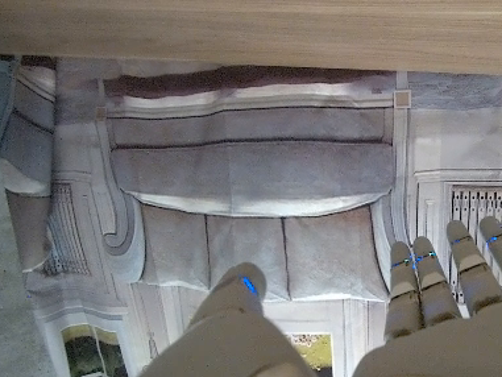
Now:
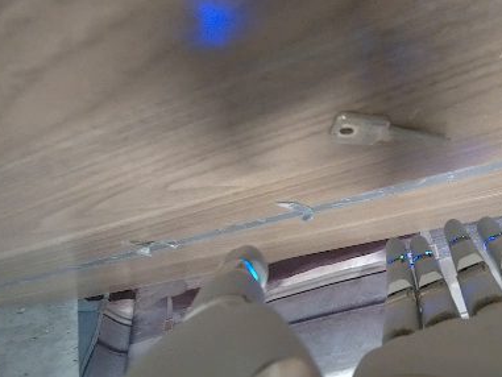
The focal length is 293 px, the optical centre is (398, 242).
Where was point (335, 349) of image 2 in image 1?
[287, 178]
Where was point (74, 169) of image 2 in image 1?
out of view
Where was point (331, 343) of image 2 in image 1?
[283, 170]
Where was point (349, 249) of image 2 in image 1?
[315, 72]
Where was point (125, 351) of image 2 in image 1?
[50, 130]
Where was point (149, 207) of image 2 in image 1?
out of view
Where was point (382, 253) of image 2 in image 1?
[351, 87]
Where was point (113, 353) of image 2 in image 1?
[35, 129]
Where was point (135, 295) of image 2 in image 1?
[55, 66]
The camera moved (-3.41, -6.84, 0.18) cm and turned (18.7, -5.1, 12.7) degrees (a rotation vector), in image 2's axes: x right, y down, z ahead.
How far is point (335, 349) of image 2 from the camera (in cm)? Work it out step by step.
Same point in image 1: (287, 178)
Lens distortion: small, but non-square pixels can throw off triangulation
Estimated depth ≈ 52.0 cm
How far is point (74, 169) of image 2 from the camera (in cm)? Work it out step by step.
Same point in image 1: out of view, so can't triangulate
Estimated depth ≈ 13.4 cm
